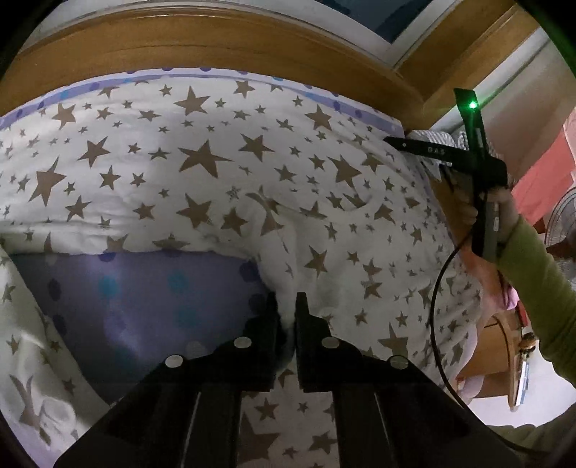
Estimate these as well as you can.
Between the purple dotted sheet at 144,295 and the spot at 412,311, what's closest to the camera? the purple dotted sheet at 144,295
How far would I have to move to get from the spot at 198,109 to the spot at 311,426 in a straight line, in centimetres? My estimate is 26.9 centimetres.
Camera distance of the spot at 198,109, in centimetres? The spot at 198,109 sits about 16.7 centimetres away.
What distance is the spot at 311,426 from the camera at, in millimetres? 108 millimetres from the camera.
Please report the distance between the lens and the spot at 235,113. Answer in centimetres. Roughly 18.2 centimetres.
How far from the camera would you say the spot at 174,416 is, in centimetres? Approximately 4.4 centimetres.
